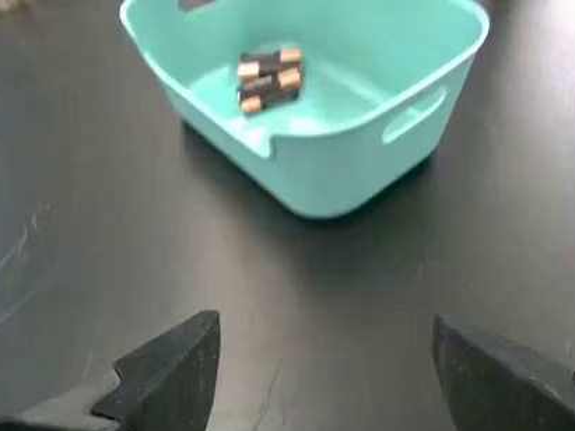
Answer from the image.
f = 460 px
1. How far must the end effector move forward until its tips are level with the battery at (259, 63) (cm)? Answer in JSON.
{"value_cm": 33.0}
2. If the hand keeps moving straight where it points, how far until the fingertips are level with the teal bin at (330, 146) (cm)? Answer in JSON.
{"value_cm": 13.8}
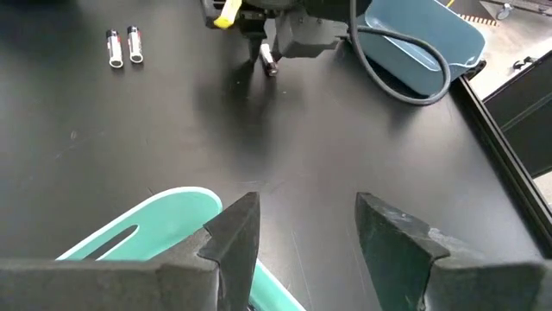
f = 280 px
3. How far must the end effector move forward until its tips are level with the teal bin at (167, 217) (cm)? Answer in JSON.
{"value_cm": 8.1}
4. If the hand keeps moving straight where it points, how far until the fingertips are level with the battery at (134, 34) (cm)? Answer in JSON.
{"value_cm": 28.2}
